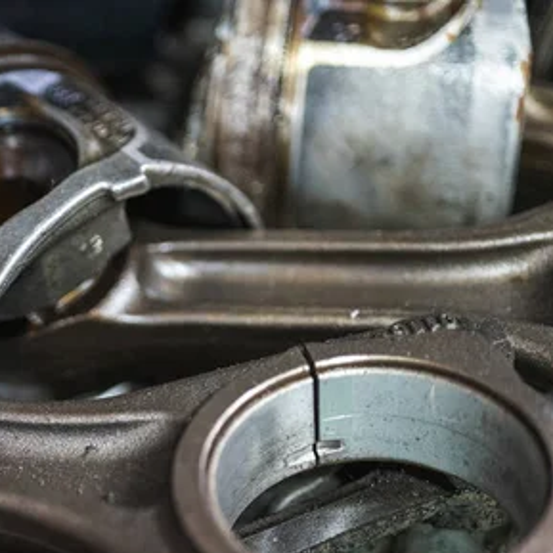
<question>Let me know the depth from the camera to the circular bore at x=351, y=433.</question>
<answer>Approximately 347 mm.</answer>
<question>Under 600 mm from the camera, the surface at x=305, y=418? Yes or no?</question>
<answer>Yes.</answer>
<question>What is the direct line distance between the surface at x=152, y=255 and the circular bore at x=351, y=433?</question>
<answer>Approximately 60 mm.</answer>
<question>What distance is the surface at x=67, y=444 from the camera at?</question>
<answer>Approximately 342 mm.</answer>
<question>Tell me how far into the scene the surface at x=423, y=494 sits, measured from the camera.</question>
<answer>Approximately 353 mm.</answer>
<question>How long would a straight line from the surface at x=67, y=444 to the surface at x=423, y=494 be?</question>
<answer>Approximately 56 mm.</answer>
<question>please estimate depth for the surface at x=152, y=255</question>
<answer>Approximately 392 mm.</answer>
